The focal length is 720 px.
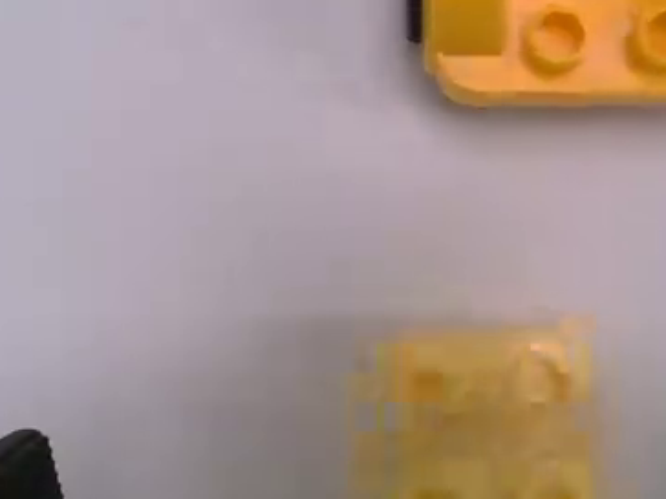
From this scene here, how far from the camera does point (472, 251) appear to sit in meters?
0.129

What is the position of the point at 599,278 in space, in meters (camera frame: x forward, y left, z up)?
(0.126, -0.048, -0.005)

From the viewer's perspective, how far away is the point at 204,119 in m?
0.137

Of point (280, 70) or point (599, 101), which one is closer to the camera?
point (599, 101)

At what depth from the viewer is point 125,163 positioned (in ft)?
0.455

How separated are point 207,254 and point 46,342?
0.034m

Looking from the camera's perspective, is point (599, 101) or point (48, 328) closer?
point (599, 101)

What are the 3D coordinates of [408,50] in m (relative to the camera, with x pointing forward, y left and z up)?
(0.134, -0.015, 0.038)

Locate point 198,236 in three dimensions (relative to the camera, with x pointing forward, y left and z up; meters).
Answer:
(0.136, 0.025, 0.003)

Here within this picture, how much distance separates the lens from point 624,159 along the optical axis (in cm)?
12.7

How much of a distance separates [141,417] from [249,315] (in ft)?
0.087

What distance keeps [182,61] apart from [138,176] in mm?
24

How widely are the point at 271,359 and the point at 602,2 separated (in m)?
0.083

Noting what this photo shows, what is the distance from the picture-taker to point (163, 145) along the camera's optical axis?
138 millimetres

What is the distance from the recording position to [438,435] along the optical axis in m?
0.117

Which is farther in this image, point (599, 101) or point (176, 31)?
point (176, 31)

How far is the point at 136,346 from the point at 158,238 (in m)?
0.020

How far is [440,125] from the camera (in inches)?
5.19

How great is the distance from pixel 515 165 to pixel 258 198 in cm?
4.8

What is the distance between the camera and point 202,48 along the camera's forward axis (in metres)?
0.139

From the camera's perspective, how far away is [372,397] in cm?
12.9
